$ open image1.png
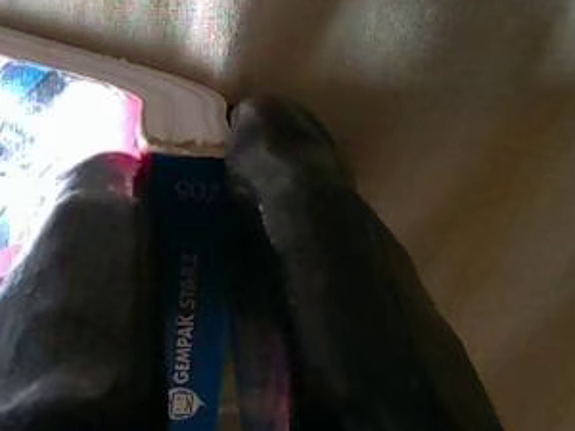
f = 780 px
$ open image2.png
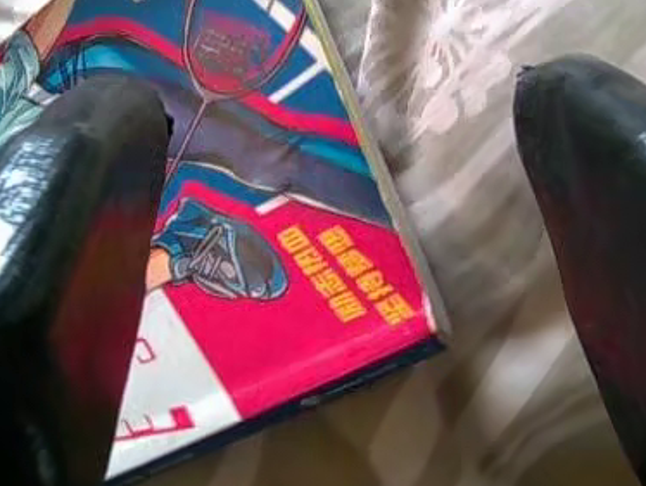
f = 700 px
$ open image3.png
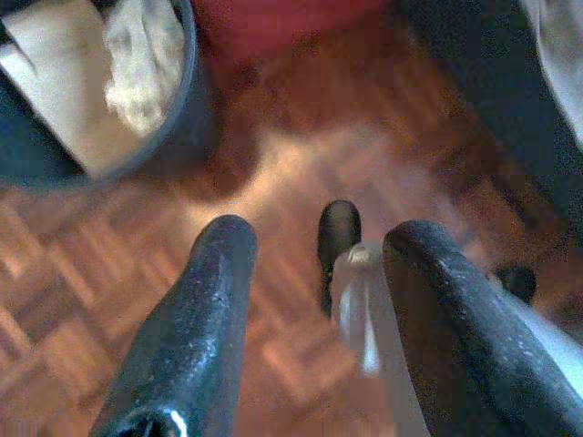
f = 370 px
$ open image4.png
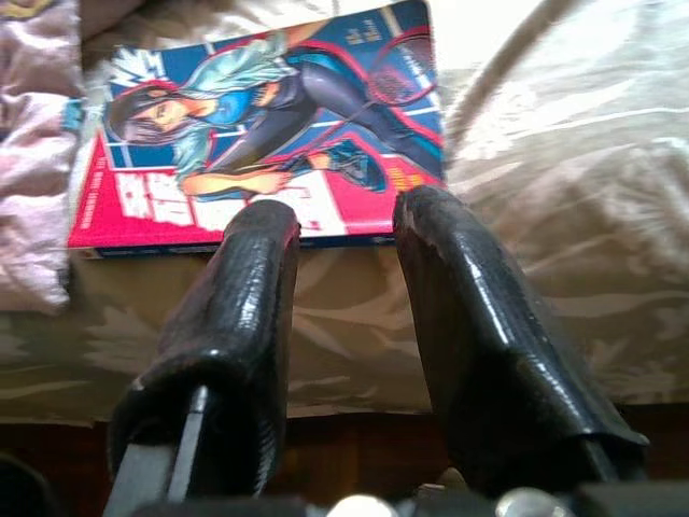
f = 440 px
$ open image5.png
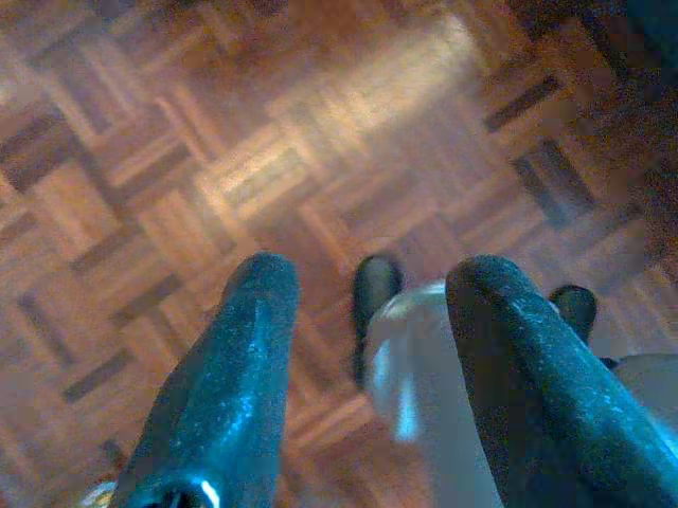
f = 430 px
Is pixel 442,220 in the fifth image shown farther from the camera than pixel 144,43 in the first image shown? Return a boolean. true
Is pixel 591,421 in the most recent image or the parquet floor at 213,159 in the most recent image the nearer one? pixel 591,421 in the most recent image
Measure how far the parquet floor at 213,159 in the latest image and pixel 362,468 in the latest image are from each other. 54.3 centimetres
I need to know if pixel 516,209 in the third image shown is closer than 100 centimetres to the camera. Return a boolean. true
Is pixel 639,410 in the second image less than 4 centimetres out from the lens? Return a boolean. false
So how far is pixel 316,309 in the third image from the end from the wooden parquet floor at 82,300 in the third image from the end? 42.2 centimetres
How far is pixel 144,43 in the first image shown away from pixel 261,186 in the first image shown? 2.7 centimetres
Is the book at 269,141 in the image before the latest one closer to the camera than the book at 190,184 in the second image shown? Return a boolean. false
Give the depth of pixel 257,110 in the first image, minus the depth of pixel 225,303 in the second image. -7.4 centimetres
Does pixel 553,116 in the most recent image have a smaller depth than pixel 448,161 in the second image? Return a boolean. false
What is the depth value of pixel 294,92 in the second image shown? 17.6 centimetres
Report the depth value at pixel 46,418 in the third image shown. 66.1 centimetres
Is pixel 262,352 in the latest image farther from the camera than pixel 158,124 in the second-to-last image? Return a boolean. false
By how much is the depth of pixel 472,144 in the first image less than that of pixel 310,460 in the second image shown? 7.6 centimetres
